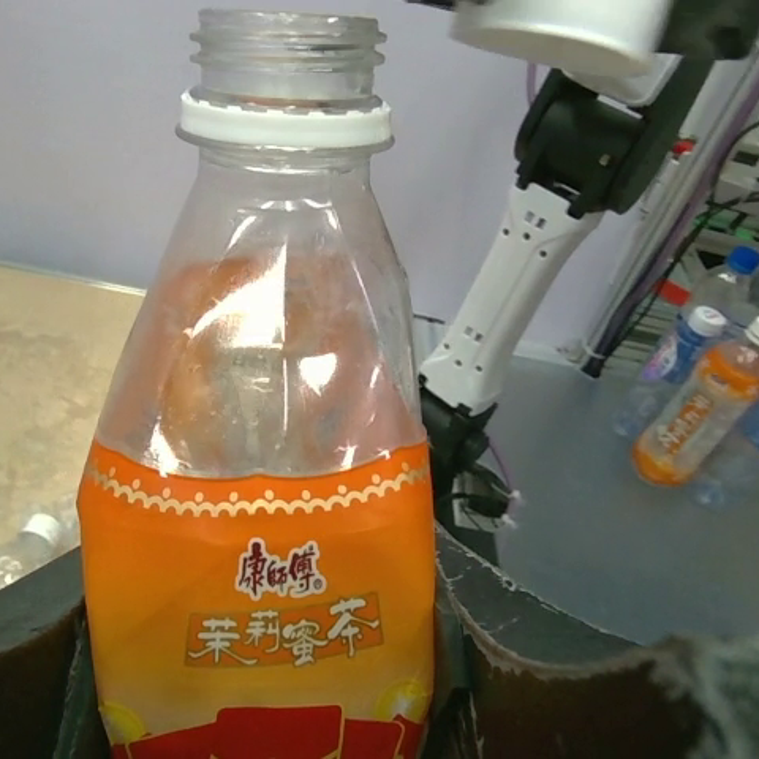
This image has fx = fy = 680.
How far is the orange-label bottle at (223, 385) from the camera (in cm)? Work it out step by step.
True span ≈ 4.1 cm
Edge pixels: (109, 387), (414, 382)
Span in pixels = √((414 − 109)² + (387 − 382)²) = 305 px
Distance from the camera = focal length × true span / span in pixels = 680 × 4.1 / 305 = 9.1 cm
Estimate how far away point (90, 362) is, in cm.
76.0
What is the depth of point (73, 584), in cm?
9.2
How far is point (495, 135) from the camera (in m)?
0.766
